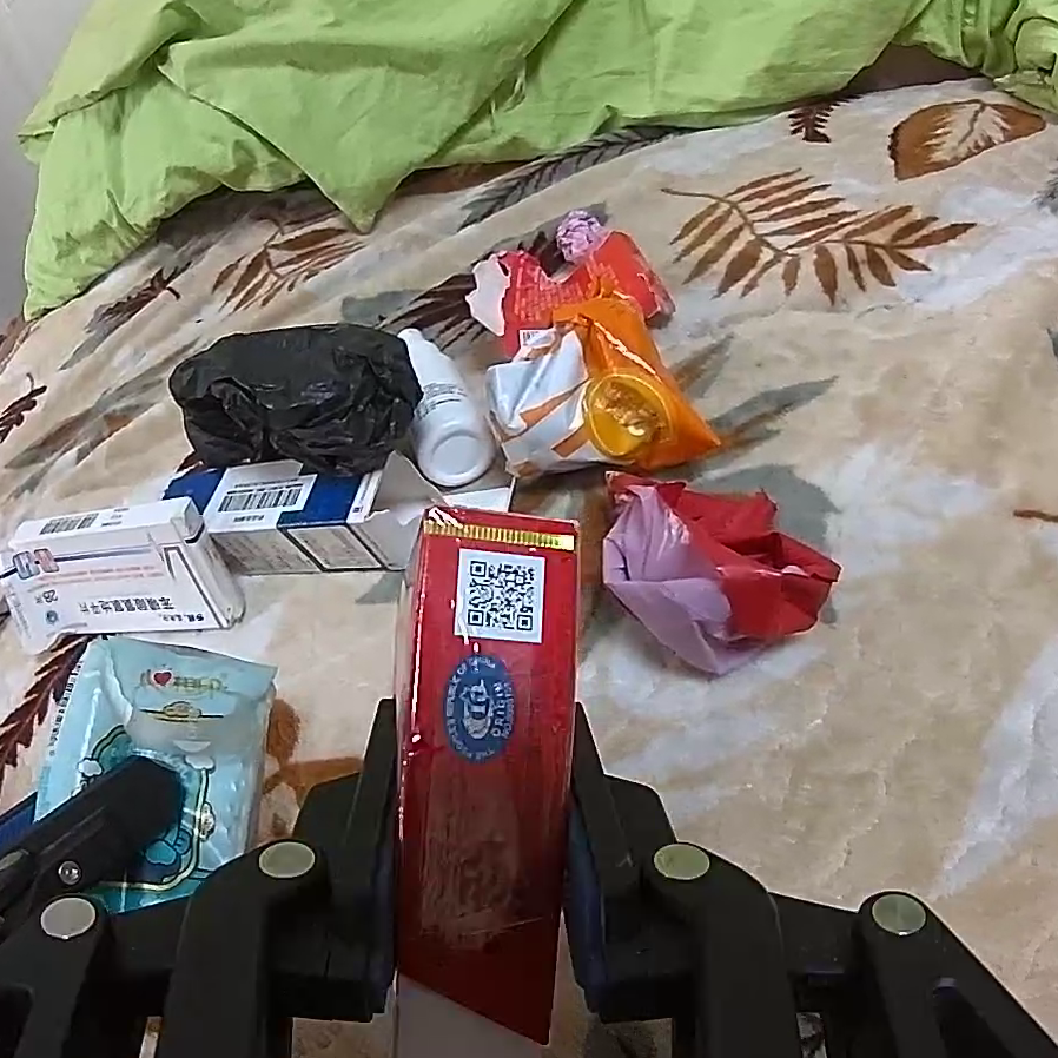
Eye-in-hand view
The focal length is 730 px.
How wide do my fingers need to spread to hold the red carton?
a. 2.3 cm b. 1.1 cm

a. 2.3 cm

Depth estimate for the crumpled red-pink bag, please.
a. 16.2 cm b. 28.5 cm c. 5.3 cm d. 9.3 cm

a. 16.2 cm

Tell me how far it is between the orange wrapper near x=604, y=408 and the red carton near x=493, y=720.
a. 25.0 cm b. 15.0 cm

b. 15.0 cm

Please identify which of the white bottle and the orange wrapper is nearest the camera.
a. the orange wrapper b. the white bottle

a. the orange wrapper

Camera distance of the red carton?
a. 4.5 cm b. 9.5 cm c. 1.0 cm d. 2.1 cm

b. 9.5 cm

